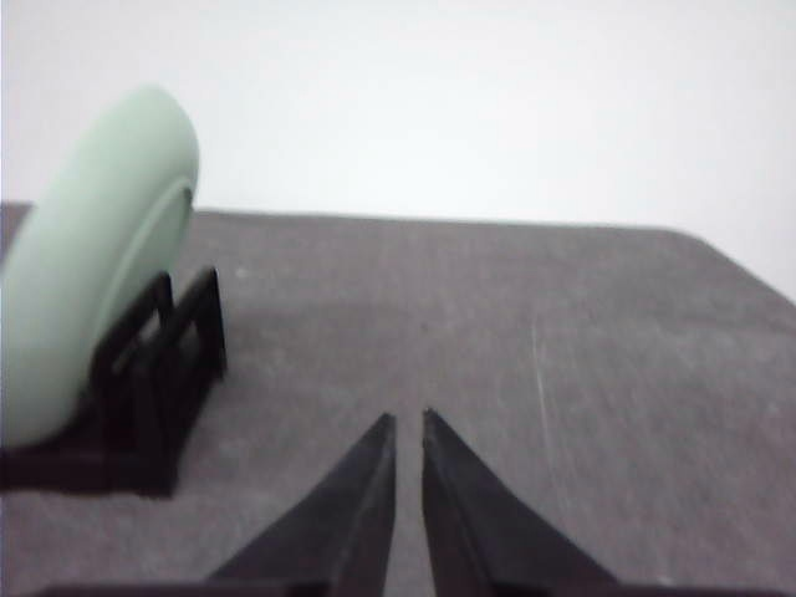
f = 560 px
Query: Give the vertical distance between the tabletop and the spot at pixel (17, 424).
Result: 6.5 centimetres
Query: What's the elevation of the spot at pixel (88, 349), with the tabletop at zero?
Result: 9.0 centimetres
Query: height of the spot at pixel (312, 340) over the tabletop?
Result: 0.0 centimetres
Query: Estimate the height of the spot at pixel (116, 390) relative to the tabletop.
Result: 5.8 centimetres
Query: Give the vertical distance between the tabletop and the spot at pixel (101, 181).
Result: 16.4 centimetres
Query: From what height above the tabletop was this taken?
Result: 22.9 centimetres
